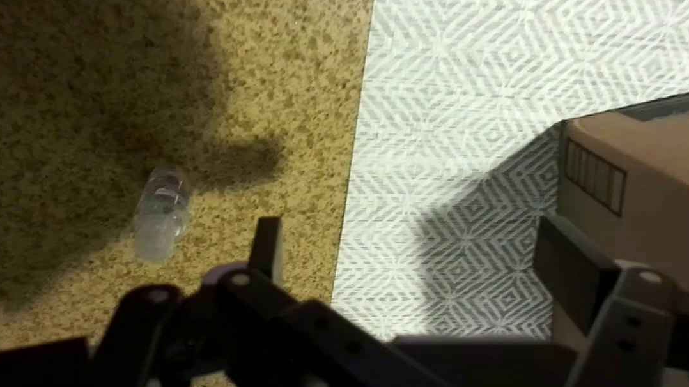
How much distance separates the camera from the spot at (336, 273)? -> 0.423 meters
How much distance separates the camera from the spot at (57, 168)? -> 0.339 meters
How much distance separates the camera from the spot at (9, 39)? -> 0.300 meters
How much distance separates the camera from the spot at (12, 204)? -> 0.344 meters
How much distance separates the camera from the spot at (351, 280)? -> 0.430 meters
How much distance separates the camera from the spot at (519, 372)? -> 0.090 meters
